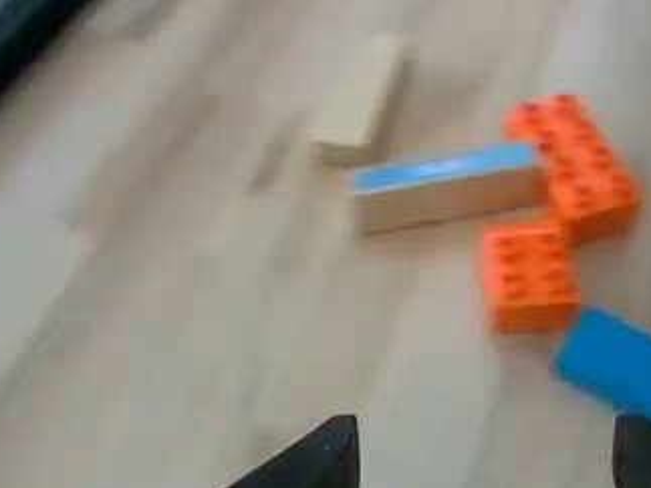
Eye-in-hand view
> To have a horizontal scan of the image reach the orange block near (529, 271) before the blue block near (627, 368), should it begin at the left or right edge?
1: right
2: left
2
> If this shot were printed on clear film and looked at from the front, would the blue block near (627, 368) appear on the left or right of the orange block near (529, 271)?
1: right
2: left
1
